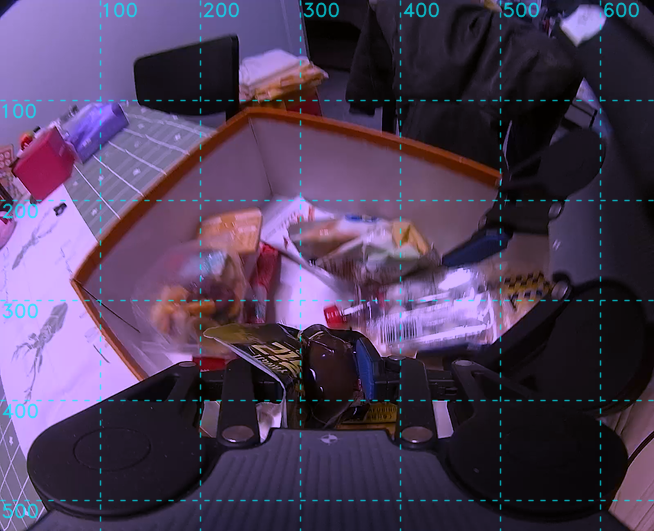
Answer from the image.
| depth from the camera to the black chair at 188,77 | 20.8 in |
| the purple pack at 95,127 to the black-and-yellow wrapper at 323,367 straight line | 28.6 in |
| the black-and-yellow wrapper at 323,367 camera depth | 4.6 in |
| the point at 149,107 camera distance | 24.7 in |
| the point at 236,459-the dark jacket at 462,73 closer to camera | the point at 236,459 |
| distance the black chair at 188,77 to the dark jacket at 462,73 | 22.5 in |
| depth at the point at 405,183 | 8.6 in |
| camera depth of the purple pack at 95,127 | 18.6 in |
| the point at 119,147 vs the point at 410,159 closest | the point at 410,159 |
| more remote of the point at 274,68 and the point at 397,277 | the point at 274,68 |
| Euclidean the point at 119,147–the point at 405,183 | 23.5 in |
